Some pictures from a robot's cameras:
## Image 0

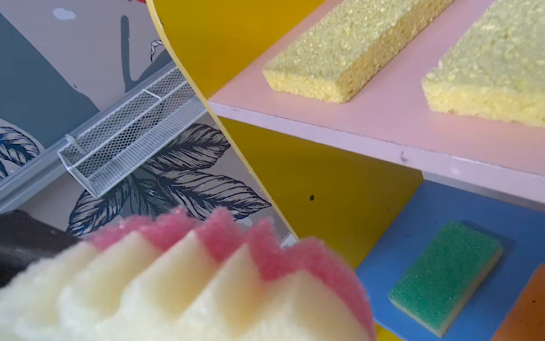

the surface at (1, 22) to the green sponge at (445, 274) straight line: 24.5 inches
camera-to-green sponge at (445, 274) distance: 14.2 inches
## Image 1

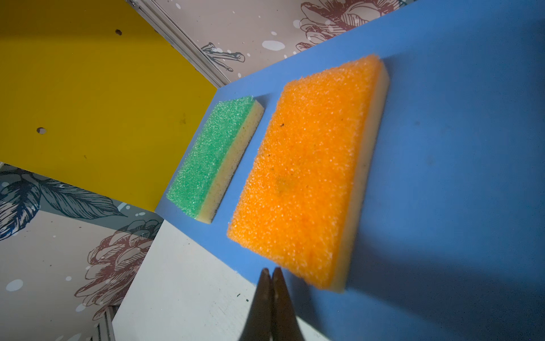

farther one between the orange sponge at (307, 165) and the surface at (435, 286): The orange sponge at (307, 165)
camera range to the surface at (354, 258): 3.5 inches
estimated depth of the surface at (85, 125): 8.1 inches
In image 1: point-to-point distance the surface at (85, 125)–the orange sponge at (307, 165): 9.8 inches
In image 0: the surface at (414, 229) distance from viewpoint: 17.7 inches
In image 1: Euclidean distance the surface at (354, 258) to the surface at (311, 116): 2.9 inches
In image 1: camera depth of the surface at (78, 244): 19.1 inches
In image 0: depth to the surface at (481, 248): 14.1 inches
